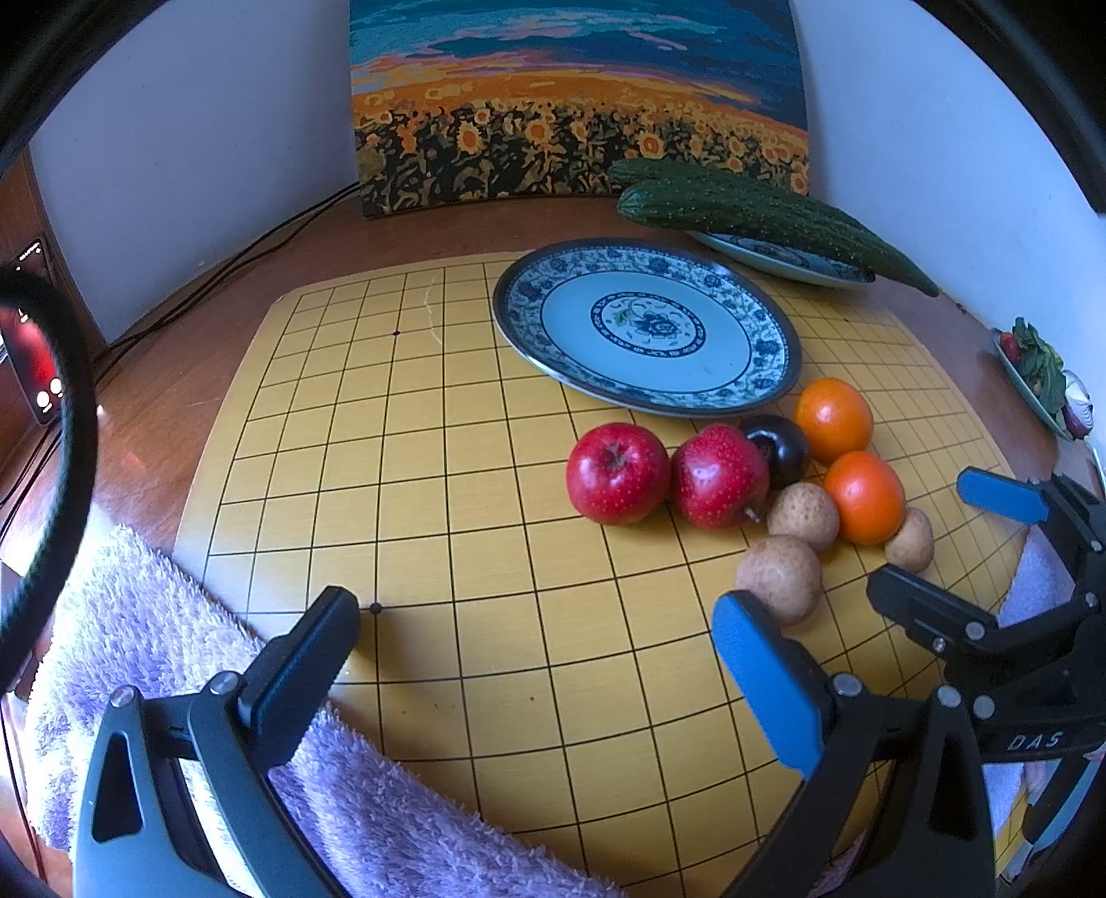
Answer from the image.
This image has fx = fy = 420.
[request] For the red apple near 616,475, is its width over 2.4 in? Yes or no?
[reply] No.
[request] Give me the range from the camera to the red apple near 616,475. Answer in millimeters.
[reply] Somewhere near 112 mm.
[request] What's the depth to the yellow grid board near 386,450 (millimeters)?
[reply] Roughly 149 mm.
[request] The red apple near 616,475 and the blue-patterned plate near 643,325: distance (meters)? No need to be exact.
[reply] Straight line: 0.11 m.
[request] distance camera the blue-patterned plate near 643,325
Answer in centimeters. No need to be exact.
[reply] 19 cm.
